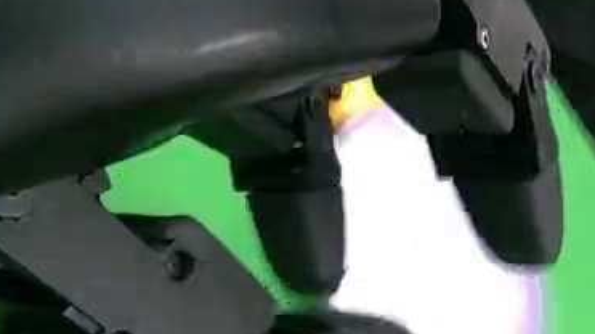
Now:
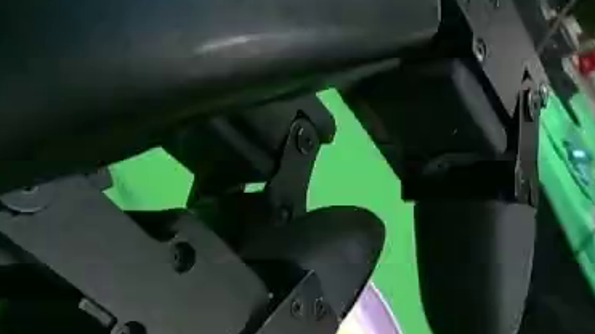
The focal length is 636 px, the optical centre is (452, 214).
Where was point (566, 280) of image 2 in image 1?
out of view
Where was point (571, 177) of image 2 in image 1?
out of view
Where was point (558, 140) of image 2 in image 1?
out of view
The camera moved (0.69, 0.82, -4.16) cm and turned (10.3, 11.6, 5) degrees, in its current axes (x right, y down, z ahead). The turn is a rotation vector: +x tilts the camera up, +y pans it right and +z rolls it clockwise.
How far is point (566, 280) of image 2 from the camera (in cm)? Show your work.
In image 1: out of view, so can't triangulate
Depth by eye ≈ 102.4 cm
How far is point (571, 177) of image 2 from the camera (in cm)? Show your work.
In image 1: out of view, so can't triangulate
Depth by eye ≈ 105.0 cm
